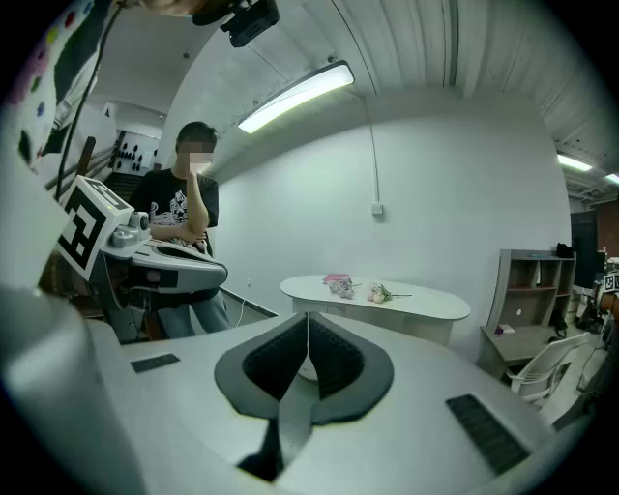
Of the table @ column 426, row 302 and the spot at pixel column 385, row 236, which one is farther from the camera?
The spot at pixel column 385, row 236
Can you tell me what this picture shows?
A wide fisheye view past a gripper's closed jaws shows a person in a black T-shirt standing near a white table with flowers on it, with a desk and a chair off to the right.
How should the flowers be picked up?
Gently, by the stem
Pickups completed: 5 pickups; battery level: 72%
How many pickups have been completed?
5 pickups have been completed.
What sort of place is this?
An indoor room with white walls
